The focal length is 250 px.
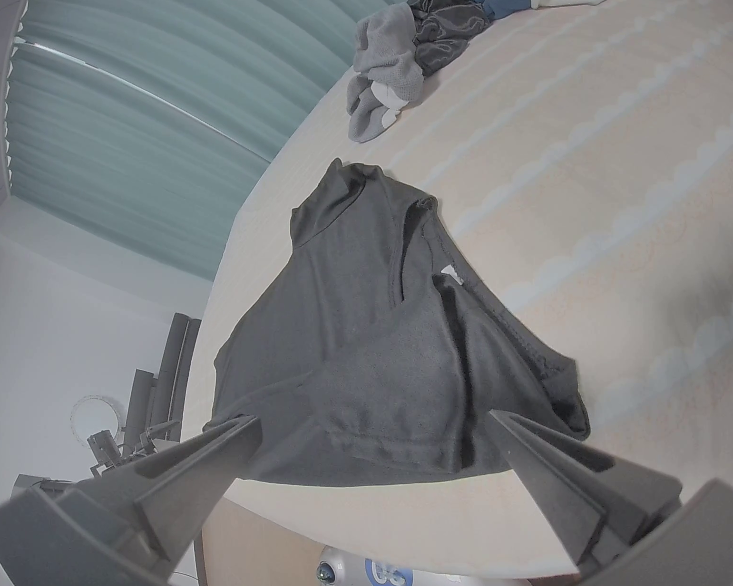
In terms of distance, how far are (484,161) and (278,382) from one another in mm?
332

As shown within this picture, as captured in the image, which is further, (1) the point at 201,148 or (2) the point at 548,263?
(1) the point at 201,148

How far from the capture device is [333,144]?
1.624ft

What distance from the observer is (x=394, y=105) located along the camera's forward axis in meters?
0.315

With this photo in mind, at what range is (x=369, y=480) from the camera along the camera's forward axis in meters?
0.157

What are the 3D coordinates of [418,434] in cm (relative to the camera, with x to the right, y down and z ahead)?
(3.4, 9.2, 14.6)

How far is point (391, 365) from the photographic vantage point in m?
0.179

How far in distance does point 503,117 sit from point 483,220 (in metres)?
0.120

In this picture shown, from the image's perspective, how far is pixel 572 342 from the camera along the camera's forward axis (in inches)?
4.15

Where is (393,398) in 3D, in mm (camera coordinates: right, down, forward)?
(19, 76, 168)

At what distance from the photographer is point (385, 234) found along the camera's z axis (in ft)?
0.784

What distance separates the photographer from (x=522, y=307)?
13.3 cm

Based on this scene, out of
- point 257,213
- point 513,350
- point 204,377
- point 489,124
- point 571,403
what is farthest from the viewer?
point 257,213

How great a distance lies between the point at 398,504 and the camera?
139 mm

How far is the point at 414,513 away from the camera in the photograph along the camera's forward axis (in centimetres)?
12.9

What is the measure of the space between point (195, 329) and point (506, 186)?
8.762 ft

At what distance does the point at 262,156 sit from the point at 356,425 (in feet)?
5.385

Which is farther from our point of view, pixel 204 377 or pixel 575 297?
pixel 204 377

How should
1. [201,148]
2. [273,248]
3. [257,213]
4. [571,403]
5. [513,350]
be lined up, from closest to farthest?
[571,403], [513,350], [273,248], [257,213], [201,148]

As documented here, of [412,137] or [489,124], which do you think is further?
[412,137]

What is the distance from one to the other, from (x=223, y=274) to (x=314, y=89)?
41.33 inches

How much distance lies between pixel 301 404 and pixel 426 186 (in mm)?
260

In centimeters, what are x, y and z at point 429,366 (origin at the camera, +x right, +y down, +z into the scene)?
(4.2, 4.9, 15.7)
